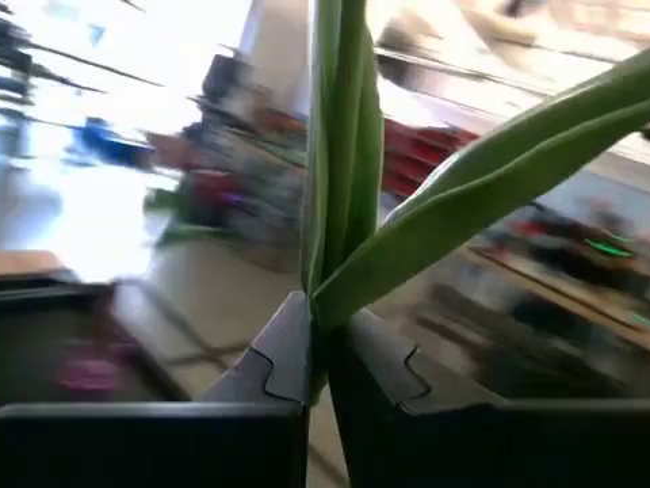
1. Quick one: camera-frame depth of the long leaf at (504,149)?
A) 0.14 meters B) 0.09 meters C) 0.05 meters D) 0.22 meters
B
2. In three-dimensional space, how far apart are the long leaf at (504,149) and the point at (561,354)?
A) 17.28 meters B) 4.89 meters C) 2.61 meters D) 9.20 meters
C
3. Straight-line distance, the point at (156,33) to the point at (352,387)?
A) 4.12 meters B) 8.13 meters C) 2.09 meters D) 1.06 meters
A
